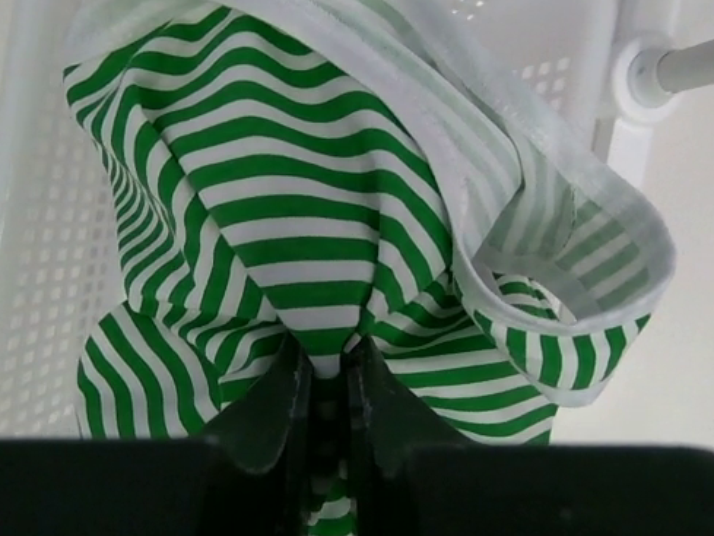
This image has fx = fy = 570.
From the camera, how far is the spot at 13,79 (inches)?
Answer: 9.5 inches
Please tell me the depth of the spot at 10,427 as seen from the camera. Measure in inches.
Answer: 10.8 inches
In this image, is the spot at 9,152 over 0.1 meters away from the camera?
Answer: Yes
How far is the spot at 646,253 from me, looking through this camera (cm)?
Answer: 15.7 centimeters
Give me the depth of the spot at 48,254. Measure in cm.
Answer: 27.8 centimeters
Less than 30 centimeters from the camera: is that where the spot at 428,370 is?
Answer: Yes
